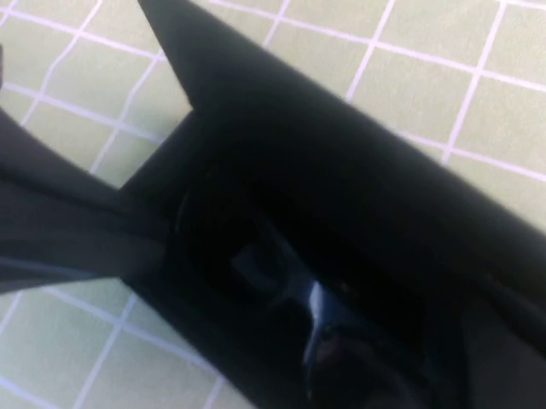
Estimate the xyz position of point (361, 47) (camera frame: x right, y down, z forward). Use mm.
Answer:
(41, -76, 235)

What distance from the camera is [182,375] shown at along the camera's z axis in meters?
0.20

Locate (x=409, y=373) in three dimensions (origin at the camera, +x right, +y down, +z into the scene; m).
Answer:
(0.048, 0.056, 0.183)

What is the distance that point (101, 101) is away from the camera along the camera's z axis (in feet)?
0.83

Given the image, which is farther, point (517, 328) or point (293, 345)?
point (293, 345)

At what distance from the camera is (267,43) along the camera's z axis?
24.5 centimetres

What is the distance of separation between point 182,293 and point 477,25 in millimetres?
171

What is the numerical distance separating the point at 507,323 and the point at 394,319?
0.323 feet

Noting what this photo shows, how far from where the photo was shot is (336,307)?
19.4cm

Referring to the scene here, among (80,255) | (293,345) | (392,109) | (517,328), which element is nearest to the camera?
(517,328)

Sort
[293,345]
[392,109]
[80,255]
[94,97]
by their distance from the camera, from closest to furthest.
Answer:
[80,255]
[293,345]
[392,109]
[94,97]

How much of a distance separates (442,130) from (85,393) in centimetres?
17.8

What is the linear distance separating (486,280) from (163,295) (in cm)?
13.5

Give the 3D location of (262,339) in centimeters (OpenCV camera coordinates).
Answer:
(-0.3, 4.7, 19.5)

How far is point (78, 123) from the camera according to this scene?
9.82 inches

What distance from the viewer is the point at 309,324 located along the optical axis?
19.4cm

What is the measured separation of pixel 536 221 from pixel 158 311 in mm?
151

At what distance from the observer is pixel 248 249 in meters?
0.21

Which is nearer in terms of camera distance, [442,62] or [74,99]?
[442,62]

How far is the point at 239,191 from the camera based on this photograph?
21.5 centimetres

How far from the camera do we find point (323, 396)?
186 millimetres

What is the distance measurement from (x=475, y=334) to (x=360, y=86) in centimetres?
16.1

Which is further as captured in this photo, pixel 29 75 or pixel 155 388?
pixel 29 75
